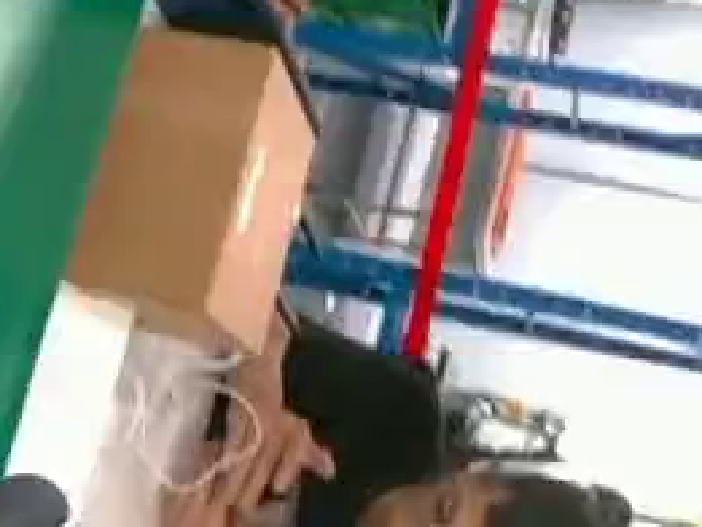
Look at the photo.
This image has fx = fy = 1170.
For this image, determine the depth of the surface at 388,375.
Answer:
165.6 centimetres
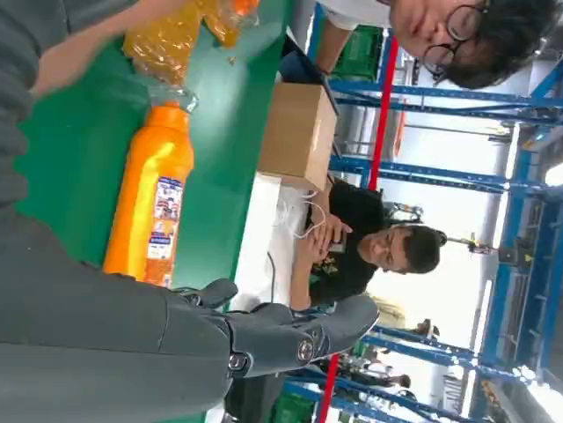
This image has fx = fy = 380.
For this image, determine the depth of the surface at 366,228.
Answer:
158.5 centimetres
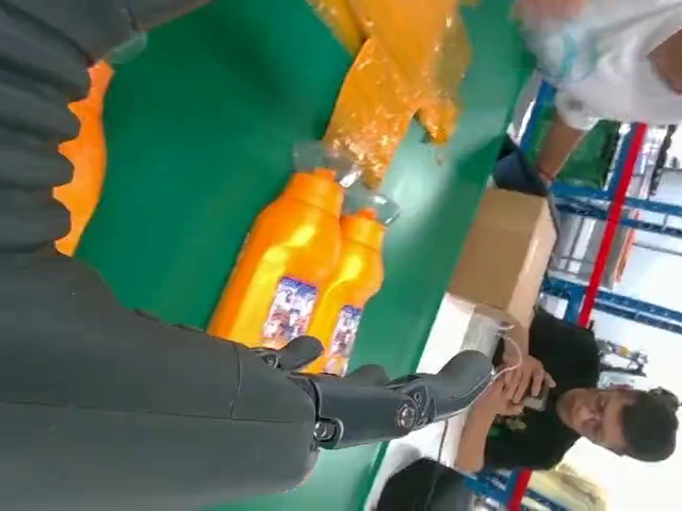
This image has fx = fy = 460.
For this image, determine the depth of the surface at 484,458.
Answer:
141.3 centimetres
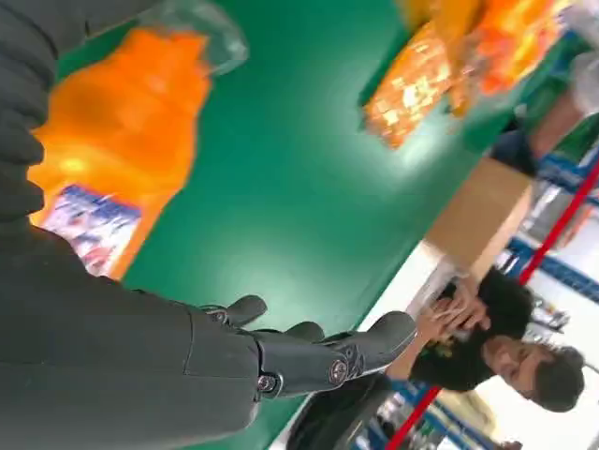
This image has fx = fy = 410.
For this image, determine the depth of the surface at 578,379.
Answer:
114.7 centimetres
